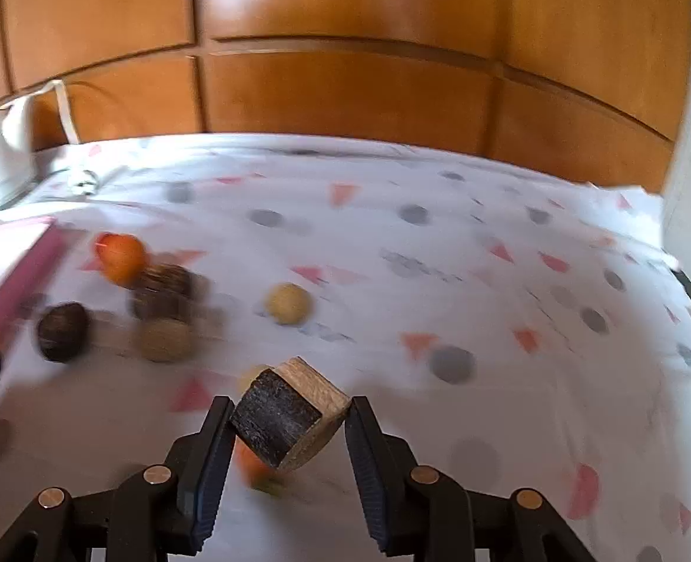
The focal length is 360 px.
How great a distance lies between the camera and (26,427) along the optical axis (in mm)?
132

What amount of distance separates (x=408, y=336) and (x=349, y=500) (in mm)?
115

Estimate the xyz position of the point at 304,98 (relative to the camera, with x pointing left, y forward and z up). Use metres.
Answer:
(0.046, 0.435, 0.241)

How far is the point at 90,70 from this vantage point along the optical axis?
1.249ft

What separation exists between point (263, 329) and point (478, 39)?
441 millimetres

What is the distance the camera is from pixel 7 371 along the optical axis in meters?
0.16

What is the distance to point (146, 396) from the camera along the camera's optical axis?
6.71 inches

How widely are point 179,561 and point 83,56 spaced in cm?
61.9

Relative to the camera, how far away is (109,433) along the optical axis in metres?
0.15

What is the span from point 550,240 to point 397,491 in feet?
1.17

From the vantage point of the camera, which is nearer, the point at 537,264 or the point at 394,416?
the point at 394,416

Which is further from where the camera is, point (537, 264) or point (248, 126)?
point (248, 126)

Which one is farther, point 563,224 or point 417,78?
point 417,78

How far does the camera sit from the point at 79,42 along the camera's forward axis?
34.5 centimetres

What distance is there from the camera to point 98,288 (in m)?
0.23

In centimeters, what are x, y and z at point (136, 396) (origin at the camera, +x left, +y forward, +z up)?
(11.4, 16.9, -6.3)

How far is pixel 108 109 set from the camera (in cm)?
42.3
